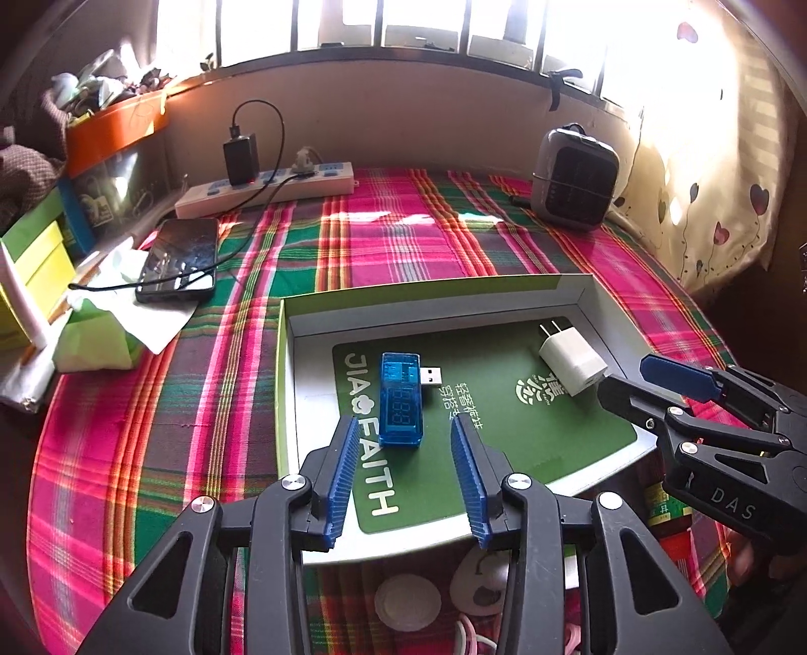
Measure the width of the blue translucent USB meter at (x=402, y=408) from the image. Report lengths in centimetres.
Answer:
2.1 cm
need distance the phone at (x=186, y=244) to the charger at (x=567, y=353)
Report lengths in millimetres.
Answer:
348 mm
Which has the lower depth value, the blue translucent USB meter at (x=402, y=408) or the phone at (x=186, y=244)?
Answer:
The blue translucent USB meter
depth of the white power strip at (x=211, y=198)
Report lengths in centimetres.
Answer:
31.7 cm
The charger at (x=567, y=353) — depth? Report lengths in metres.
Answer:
0.179 m
